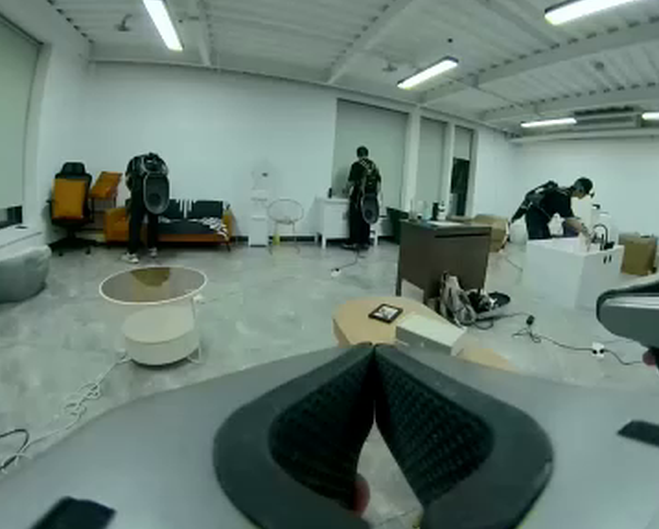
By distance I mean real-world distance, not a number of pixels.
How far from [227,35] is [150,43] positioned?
128.3 cm

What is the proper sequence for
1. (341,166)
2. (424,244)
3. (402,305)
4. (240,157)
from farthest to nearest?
(341,166)
(240,157)
(424,244)
(402,305)

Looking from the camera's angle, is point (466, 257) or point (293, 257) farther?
point (293, 257)

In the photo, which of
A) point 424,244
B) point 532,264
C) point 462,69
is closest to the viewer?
point 424,244

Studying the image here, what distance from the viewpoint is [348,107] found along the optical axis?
438.1cm

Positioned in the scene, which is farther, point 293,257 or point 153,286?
point 293,257

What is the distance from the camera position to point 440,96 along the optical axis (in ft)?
12.767

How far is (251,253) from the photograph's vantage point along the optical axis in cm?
384.9

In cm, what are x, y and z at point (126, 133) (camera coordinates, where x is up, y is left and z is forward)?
(179.2, 311.0, 341.6)

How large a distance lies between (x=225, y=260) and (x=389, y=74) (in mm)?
3725

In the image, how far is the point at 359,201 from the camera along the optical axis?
4.169m

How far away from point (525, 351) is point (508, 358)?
180mm

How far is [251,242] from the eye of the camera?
4.259m

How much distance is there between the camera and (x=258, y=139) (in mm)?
4037

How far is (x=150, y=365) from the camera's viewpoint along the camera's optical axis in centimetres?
147.0

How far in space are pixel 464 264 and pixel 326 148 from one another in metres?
3.134

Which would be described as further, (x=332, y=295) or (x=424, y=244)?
(x=332, y=295)

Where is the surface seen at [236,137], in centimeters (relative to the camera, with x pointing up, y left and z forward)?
(191.5, 149.1, 393.1)

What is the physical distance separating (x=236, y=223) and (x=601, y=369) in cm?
461.8

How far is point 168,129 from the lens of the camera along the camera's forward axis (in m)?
3.599

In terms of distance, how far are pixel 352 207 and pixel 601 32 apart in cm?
397.5

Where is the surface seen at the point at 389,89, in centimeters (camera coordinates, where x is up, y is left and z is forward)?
(308.9, -101.6, 418.1)

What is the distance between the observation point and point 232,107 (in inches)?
148.87
